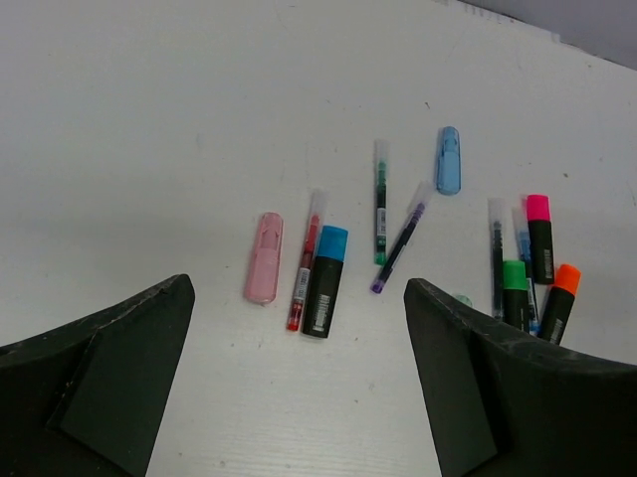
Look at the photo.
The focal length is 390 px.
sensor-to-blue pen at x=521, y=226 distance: 46 cm
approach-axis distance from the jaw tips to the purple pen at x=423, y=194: 23 cm
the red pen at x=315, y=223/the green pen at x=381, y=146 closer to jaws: the red pen
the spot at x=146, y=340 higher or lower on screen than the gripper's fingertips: lower
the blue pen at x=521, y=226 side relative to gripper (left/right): right
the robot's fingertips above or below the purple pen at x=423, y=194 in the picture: below
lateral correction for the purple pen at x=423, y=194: right
